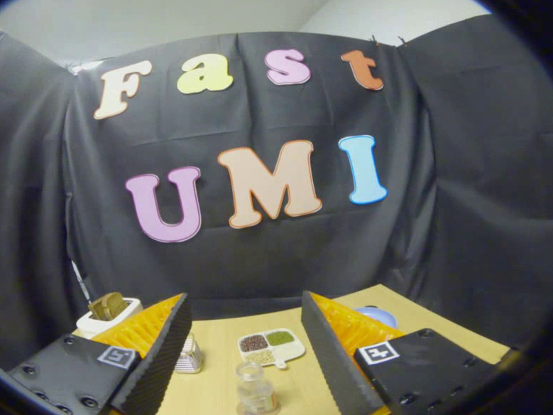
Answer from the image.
Input: Range to point (121, 114)? Give it in inches. Just the number.
Output: 27.3
Input: distance from point (367, 222) to point (95, 207)? Give it in inches. Just the number.
Output: 41.3
Input: am i right that point (95, 207) is further from camera than point (367, 222)
Output: No
